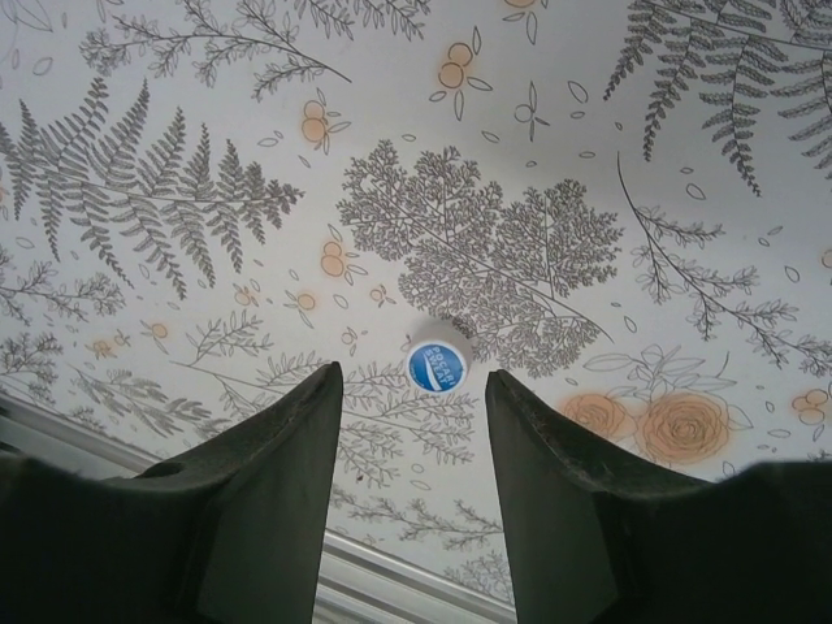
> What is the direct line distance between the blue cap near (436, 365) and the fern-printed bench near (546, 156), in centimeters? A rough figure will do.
That's roughly 10 cm.
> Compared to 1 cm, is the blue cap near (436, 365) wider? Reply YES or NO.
YES
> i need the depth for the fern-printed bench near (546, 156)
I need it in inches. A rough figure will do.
Estimated at 8 in.
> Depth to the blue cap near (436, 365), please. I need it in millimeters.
231 mm.
